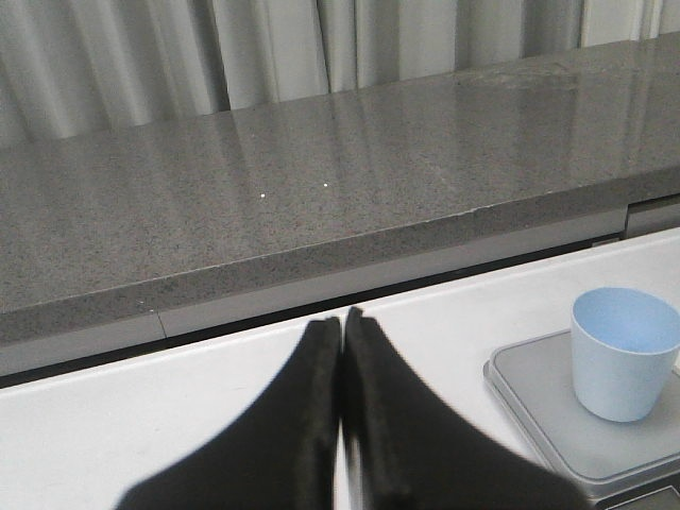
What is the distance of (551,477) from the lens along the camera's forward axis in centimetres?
6.2

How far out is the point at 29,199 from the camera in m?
0.796

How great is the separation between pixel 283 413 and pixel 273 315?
0.546 meters

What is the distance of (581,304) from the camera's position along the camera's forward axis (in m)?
0.404

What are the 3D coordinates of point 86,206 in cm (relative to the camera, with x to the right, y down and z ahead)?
(-36.0, -3.5, 74.3)

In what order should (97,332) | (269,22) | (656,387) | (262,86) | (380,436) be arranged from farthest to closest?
(262,86), (269,22), (97,332), (656,387), (380,436)

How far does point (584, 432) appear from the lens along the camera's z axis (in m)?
0.401

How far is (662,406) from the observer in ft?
1.345

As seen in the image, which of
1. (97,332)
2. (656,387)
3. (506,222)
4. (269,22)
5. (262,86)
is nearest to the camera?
(656,387)

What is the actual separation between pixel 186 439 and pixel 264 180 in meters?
0.379

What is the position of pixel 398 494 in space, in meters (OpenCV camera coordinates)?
(0.007, 0.030, 0.060)

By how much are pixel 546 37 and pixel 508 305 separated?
0.885 meters

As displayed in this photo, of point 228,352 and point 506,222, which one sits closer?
point 228,352

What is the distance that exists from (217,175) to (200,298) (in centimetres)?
27.0

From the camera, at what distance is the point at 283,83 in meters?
1.123

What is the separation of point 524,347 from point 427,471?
456 mm

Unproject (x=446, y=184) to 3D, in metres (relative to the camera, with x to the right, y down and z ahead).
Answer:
(0.136, -0.060, 0.668)

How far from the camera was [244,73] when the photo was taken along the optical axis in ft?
3.616

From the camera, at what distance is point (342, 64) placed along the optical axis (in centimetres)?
112.9

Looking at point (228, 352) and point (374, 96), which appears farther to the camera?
point (374, 96)

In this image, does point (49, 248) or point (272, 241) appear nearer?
point (272, 241)

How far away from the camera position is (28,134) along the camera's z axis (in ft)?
3.553

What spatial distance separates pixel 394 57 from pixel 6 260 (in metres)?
0.885
